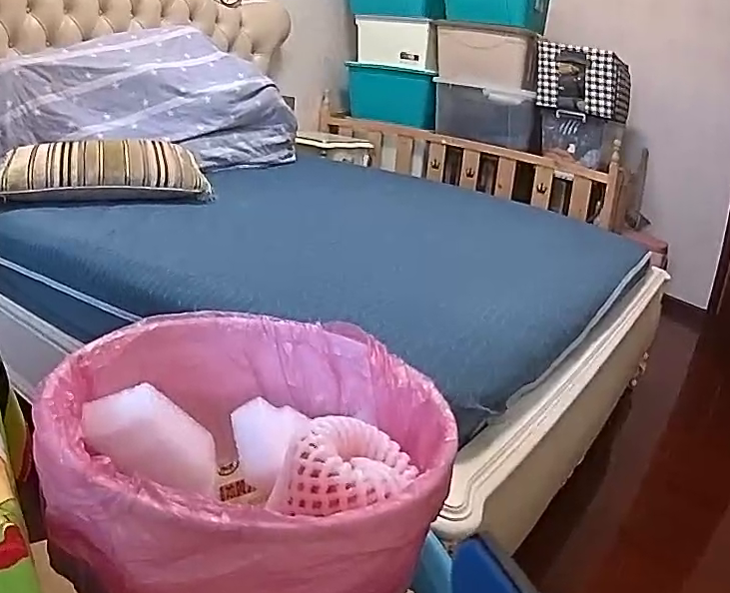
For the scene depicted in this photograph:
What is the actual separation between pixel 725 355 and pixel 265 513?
3408 mm

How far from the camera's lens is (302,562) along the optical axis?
233mm

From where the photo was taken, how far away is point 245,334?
1.406 ft

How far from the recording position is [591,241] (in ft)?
5.791

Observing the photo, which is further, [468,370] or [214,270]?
[214,270]

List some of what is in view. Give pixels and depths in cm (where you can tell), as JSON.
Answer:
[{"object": "bin", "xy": [242, 501]}, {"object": "bed", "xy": [302, 253], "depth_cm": 114.0}, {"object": "heaped quilt", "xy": [112, 98], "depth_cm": 175.3}, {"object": "pink foam fruit net", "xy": [342, 463]}, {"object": "striped cushion", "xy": [101, 169], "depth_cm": 135.1}]

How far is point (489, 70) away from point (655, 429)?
1902mm

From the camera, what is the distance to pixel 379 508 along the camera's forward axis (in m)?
0.250

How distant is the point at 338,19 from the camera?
344.2 centimetres

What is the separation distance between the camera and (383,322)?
2.875ft

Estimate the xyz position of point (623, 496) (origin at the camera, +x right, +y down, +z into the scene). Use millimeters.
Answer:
(794, 545, 1643)

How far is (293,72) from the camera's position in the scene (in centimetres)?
322.0

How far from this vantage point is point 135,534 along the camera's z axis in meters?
0.224

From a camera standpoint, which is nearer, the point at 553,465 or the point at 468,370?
the point at 468,370

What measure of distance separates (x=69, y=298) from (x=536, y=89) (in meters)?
2.605

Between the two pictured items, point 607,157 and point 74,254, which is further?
point 607,157

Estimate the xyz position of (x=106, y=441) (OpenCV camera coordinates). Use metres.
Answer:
(-0.139, 0.079, 0.307)

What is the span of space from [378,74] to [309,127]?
51.3 cm
